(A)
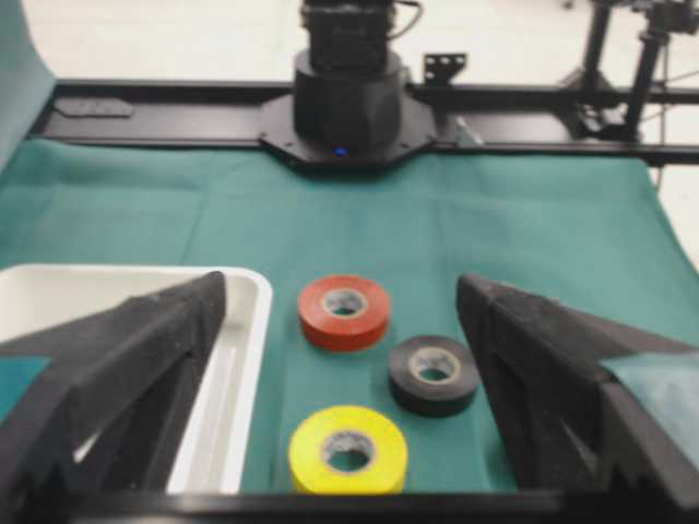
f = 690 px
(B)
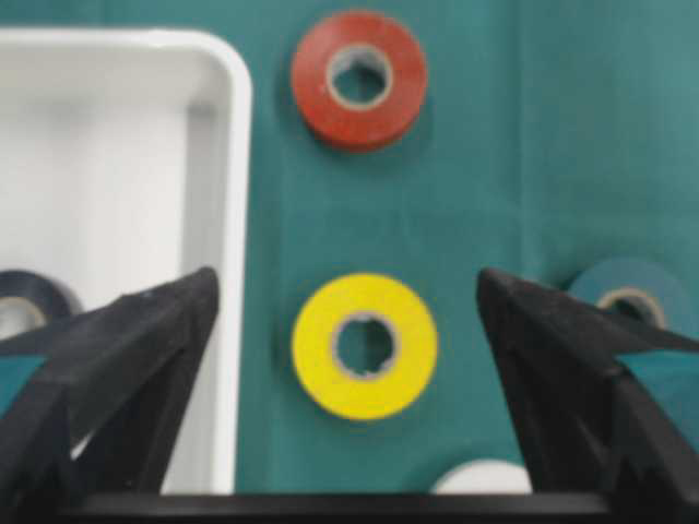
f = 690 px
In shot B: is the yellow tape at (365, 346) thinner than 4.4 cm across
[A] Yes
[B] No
[B] No

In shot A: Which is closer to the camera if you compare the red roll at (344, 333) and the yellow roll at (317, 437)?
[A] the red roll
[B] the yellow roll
[B] the yellow roll

